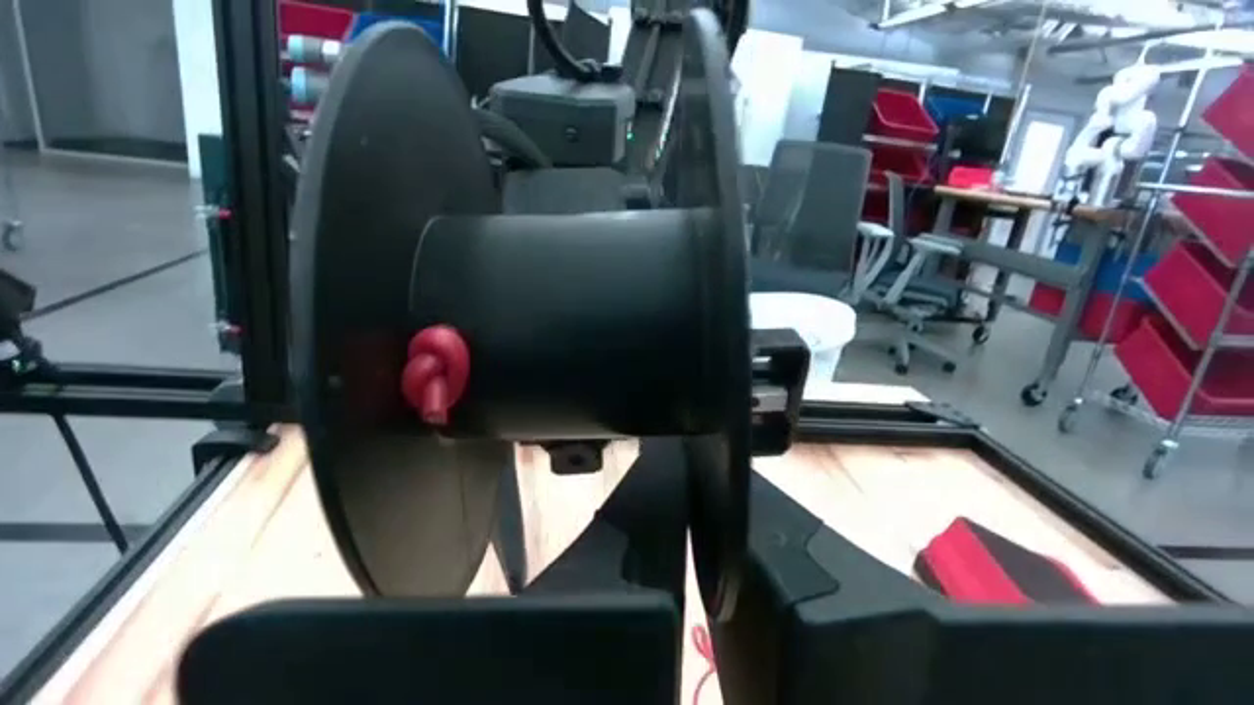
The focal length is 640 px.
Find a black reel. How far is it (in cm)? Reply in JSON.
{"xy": [498, 331], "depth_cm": 9.8}
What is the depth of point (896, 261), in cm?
354.3
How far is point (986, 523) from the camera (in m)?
0.558
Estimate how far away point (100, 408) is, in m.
0.555
